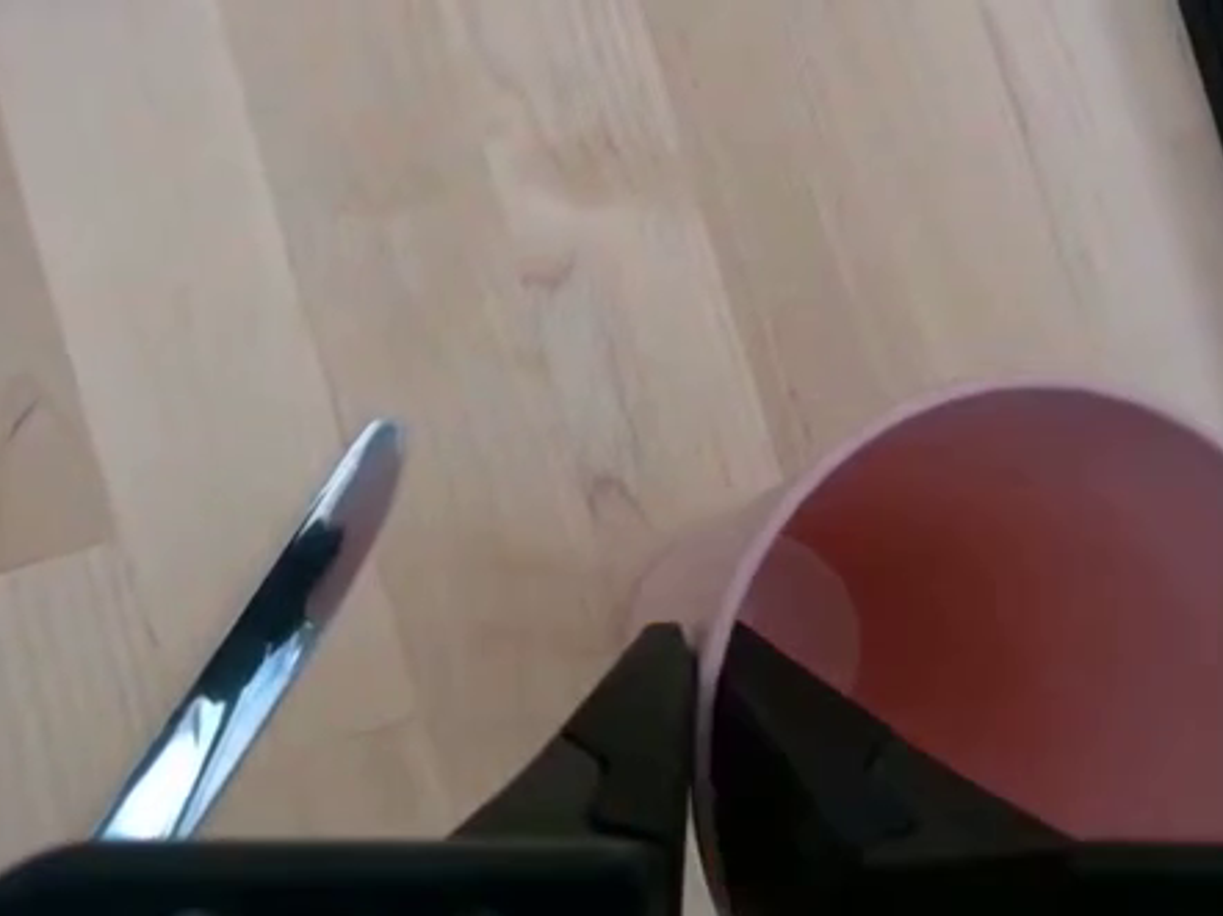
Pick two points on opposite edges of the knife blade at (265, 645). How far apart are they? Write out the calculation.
Actual size ≈ 1.6 cm
Opposite edges: (233, 624), (300, 668)
Apparent size = √((300 − 233)² + (668 − 624)²) = 80 px
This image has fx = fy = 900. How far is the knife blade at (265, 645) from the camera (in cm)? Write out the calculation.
Depth = focal length × actual size / apparent size = 900 × 1.6 / 80 = 18.0 cm
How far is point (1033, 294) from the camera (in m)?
0.23
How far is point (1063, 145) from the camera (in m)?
0.24
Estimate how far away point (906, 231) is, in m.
0.23
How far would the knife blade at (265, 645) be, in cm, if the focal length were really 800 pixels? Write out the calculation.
Depth = focal length × actual size / apparent size = 800 × 1.6 / 80 = 16.0 cm
